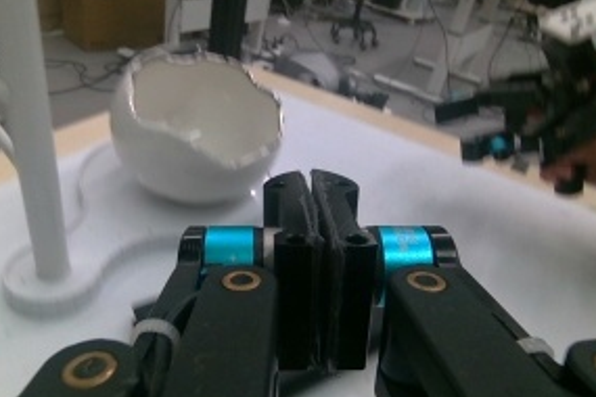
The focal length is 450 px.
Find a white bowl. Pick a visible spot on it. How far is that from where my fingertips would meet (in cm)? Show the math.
Where the fingertips would meet: pixel (306, 232), depth ≈ 11.2 cm
White bowl: pixel (195, 118), depth ≈ 39.4 cm
Forward = object depth − fingertip depth = 39.4 − 11.2 = 28.2 cm
Right of the fingertips ≈ -7.0 cm
Down from the fingertips ≈ -8.3 cm
Straight-line distance = √(forward² + right² + down²) = √(28.2² + (-7.0)² + (-8.3)²) = 30.2 cm
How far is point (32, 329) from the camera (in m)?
0.265
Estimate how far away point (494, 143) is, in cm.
41.1
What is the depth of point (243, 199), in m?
0.391
